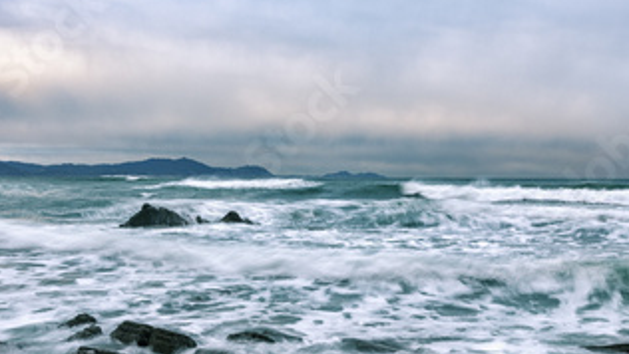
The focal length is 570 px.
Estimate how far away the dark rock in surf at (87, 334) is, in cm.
630.5
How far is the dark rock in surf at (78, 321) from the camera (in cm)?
673.8
